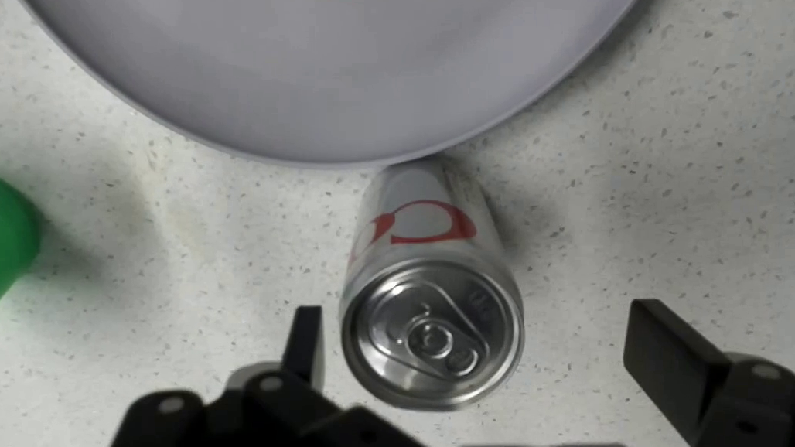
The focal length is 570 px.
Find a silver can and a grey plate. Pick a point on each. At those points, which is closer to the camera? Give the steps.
Silver can: at (431, 299), depth ≈ 15.0 cm
Grey plate: at (307, 76), depth ≈ 22.3 cm
Comparison: 15.0 < 22.3
Answer: silver can
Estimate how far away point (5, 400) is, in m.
0.312
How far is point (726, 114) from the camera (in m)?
0.225
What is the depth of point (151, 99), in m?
0.226
